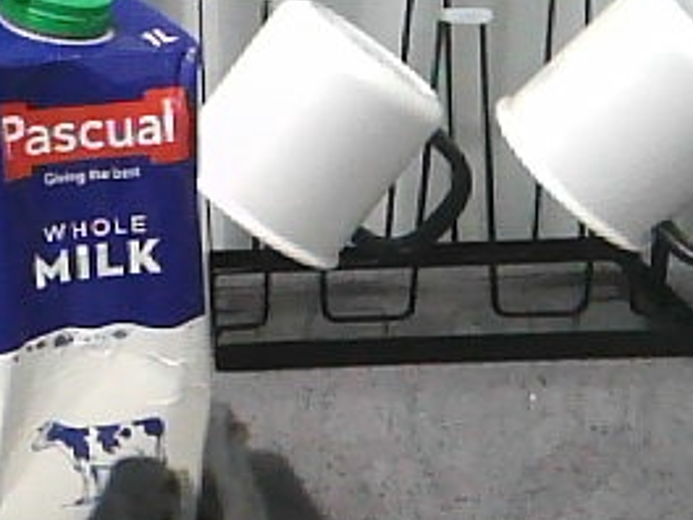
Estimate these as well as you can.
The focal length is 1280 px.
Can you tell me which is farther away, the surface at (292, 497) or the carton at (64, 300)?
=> The carton at (64, 300)
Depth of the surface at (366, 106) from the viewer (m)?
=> Around 0.53 m
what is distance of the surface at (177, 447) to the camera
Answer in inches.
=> Around 15 in
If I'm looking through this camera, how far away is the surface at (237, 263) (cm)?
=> Around 71 cm
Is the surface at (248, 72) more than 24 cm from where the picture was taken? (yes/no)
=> Yes
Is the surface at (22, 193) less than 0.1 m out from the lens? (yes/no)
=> No
